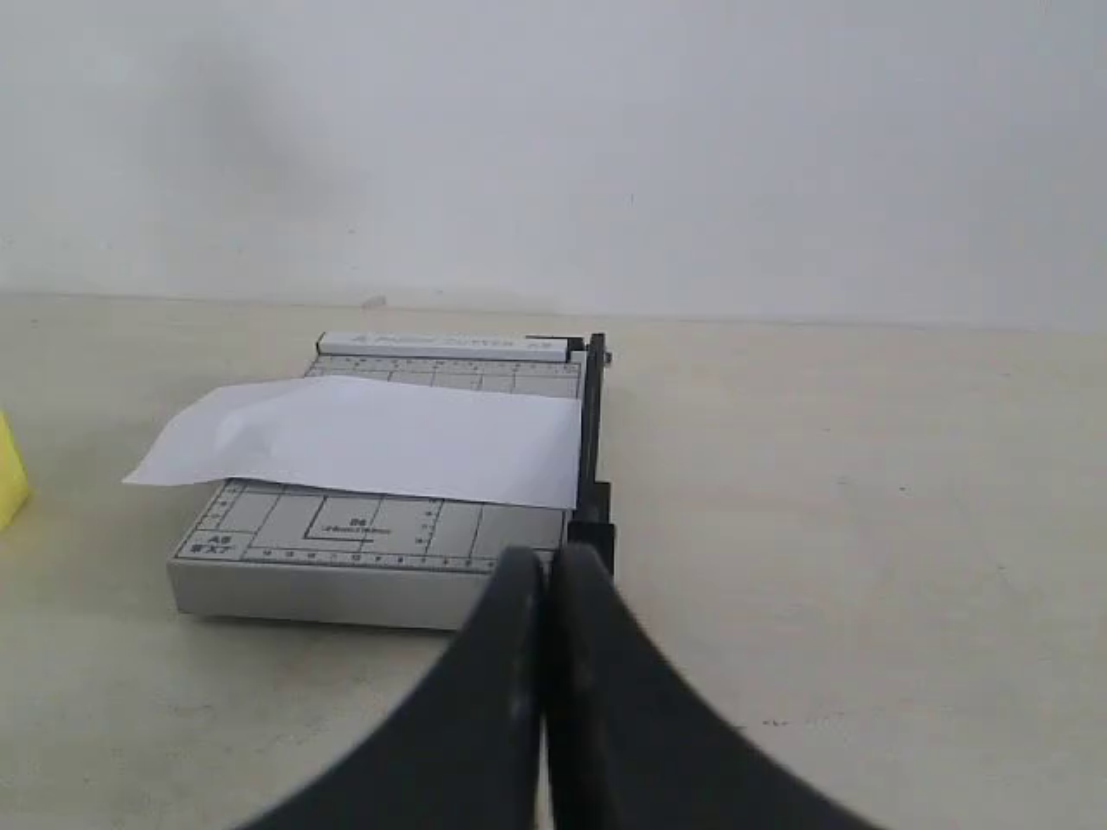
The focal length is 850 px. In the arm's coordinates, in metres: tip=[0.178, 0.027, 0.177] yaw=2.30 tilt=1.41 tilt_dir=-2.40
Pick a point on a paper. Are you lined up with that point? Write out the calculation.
Paper: at (372, 434)
Going straight down, the gripper lands: below the picture
Error right in the picture ≈ -0.096 m
Error up in the picture ≈ 0.298 m
Picture right, in the arm's axes = (cos(yaw), sin(yaw)) = (cos(2.30), sin(2.30)) = (-0.666, 0.746)
Picture up, in the arm's axes = (-sin(yaw), cos(yaw)) = (-0.746, -0.666)
Move = error right × picture right + error up × picture up = -0.096 × (-0.666, 0.746) + 0.298 × (-0.746, -0.666) = (-0.158, -0.270) m
Goal = tip + move = (0.178, 0.027) + (-0.158, -0.270) = (0.020, -0.243) m
Distance to move = √((-0.158)² + (-0.270)²) = 0.313 m
Lined up (within 0.02 m)? 0.313 ≥ 0.02, so no
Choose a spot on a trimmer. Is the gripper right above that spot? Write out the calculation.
Trimmer: at (346, 536)
Going straight down, the gripper lands: below the picture
Error right in the picture ≈ -0.093 m
Error up in the picture ≈ 0.213 m
Picture right, in the arm's axes = (cos(yaw), sin(yaw)) = (cos(2.30), sin(2.30)) = (-0.666, 0.746)
Picture up, in the arm's axes = (-sin(yaw), cos(yaw)) = (-0.746, -0.666)
Move = error right × picture right + error up × picture up = -0.093 × (-0.666, 0.746) + 0.213 × (-0.746, -0.666) = (-0.097, -0.211) m
Goal = tip + move = (0.178, 0.027) + (-0.097, -0.211) = (0.081, -0.184) m
Distance to move = √((-0.097)² + (-0.211)²) = 0.232 m
Lined up (within 0.02 m)? 0.232 ≥ 0.02, so no
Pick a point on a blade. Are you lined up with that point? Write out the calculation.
Blade: at (594, 424)
Going straight down, the gripper lands: below the picture
Error right in the picture ≈ 0.024 m
Error up in the picture ≈ 0.302 m
Picture right, in the arm's axes = (cos(yaw), sin(yaw)) = (cos(2.30), sin(2.30)) = (-0.666, 0.746)
Picture up, in the arm's axes = (-sin(yaw), cos(yaw)) = (-0.746, -0.666)
Move = error right × picture right + error up × picture up = 0.024 × (-0.666, 0.746) + 0.302 × (-0.746, -0.666) = (-0.241, -0.183) m
Goal = tip + move = (0.178, 0.027) + (-0.241, -0.183) = (-0.063, -0.156) m
Distance to move = √((-0.241)² + (-0.183)²) = 0.303 m
Lined up (within 0.02 m)? 0.303 ≥ 0.02, so no
